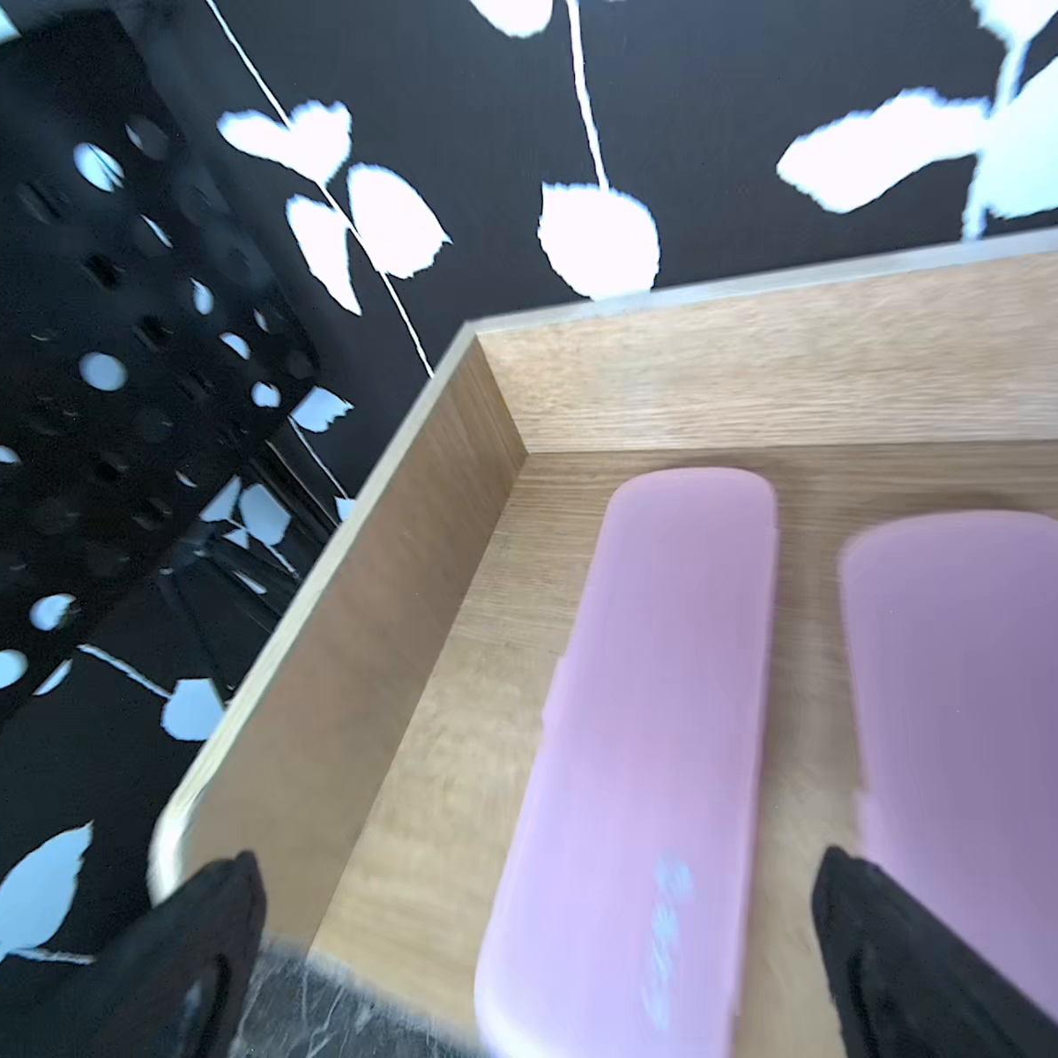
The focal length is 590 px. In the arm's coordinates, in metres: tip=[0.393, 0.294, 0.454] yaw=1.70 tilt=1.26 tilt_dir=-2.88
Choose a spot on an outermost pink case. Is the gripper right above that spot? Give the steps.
Outermost pink case: pixel (612, 949)
Spot straight below the gripper: (678, 1003)
Gap right in the picture ≈ -0.017 m
Gap up in the picture ≈ 0.013 m
Picture right, in the arm's axes = (cos(yaw), sin(yaw)) = (cos(1.70), sin(1.70)) = (-0.129, 0.992)
Picture up, in the arm's axes = (-sin(yaw), cos(yaw)) = (-0.992, -0.129)
Move = gap right × picture right + gap up × picture up = -0.017 × (-0.129, 0.992) + 0.013 × (-0.992, -0.129) = (-0.011, -0.019) m
Goal = tip + move = (0.393, 0.294) + (-0.011, -0.019) = (0.382, 0.275) m
Length of the move = √((-0.011)² + (-0.019)²) = 0.022 m
Lined up (within 0.02 m)? 0.022 ≥ 0.02, so no
